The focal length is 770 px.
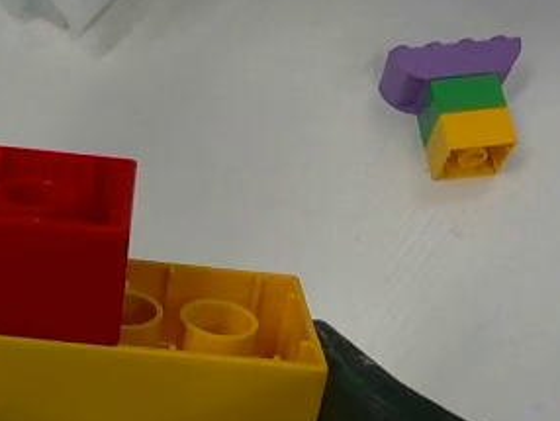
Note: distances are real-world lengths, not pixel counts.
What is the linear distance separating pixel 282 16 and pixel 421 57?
8.7cm

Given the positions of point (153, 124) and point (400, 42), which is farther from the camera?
point (400, 42)

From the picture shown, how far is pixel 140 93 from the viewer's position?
1.336 ft

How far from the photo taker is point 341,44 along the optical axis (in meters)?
0.43

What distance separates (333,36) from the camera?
43.0 centimetres

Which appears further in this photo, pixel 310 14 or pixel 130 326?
pixel 310 14

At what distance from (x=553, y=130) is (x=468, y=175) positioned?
0.169ft

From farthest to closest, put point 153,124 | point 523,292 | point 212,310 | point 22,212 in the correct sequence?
point 153,124, point 523,292, point 212,310, point 22,212

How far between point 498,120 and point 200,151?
0.460 ft

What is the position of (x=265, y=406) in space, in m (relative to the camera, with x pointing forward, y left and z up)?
(0.115, 0.002, -0.029)

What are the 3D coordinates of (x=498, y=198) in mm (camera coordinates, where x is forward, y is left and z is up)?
(391, -102, 5)

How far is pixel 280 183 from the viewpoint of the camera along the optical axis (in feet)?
1.27

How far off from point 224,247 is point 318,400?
256 mm

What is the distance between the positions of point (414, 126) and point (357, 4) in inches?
3.23

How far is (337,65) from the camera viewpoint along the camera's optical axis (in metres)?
0.42

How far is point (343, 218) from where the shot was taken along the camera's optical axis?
15.02 inches

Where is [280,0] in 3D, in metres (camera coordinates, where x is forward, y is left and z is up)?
(0.440, 0.001, 0.116)

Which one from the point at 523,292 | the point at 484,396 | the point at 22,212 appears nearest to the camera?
the point at 22,212

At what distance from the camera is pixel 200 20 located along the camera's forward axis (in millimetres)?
431

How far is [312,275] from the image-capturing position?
0.37 m

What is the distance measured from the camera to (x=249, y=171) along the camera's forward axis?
39.0cm

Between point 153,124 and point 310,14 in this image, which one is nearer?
point 153,124

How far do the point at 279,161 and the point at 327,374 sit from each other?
0.925 feet
